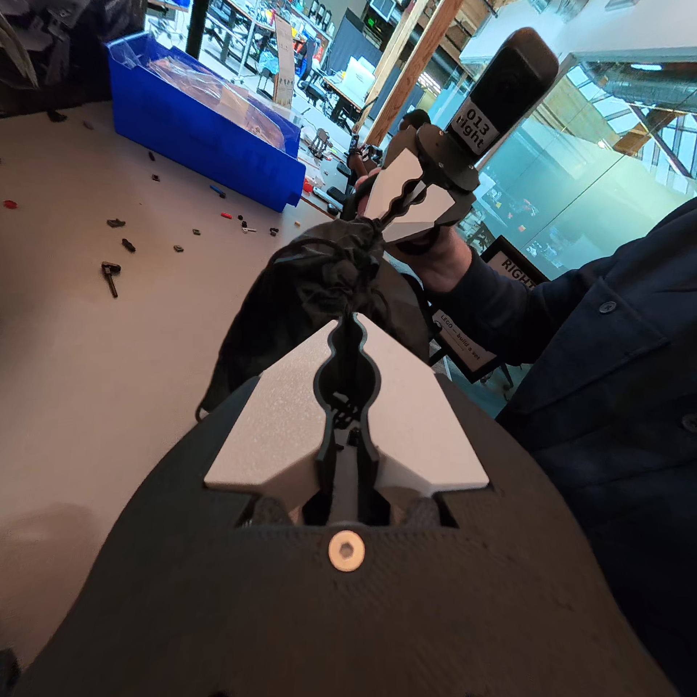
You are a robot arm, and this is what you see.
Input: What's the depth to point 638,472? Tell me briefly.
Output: The depth is 20.7 centimeters.
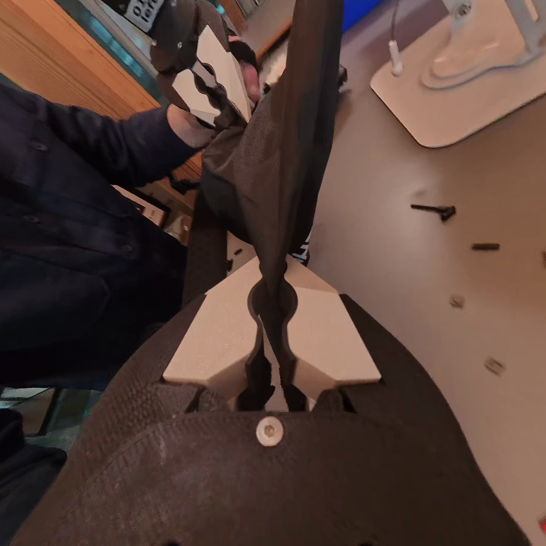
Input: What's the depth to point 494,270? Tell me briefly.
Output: The depth is 18.5 centimeters.
